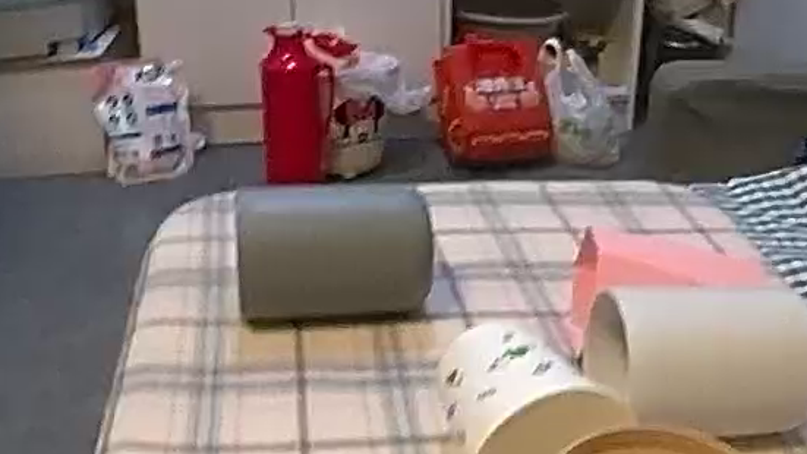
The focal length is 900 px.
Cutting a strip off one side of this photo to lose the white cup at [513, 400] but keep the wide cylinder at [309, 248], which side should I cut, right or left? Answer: Right.
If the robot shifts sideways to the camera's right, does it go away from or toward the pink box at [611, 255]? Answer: Toward.
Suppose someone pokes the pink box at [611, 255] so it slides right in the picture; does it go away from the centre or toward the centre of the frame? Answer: Away from the centre.
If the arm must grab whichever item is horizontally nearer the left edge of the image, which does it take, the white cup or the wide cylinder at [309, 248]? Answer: The wide cylinder.
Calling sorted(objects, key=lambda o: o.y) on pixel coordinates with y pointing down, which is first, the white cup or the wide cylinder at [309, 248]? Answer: The wide cylinder.
